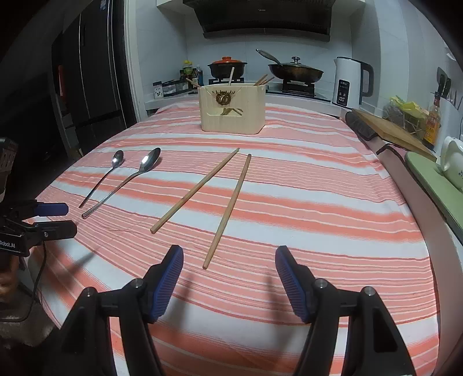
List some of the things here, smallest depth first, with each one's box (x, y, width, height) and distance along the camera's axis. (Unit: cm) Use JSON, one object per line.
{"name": "wooden chopstick", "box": [150, 148, 89, 86], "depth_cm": 20.0}
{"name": "wooden chopstick", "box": [202, 154, 49, 115], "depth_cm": 20.3}
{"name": "metal spoon", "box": [82, 148, 79, 71], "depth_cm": 31.4}
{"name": "metal spoon", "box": [79, 150, 45, 58], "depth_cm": 34.3}
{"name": "wooden utensil box", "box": [198, 83, 67, 51], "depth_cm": 38.6}
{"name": "white electric kettle", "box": [332, 57, 42, 52], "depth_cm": 52.2}
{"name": "black pot", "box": [208, 57, 39, 22], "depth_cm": 84.1}

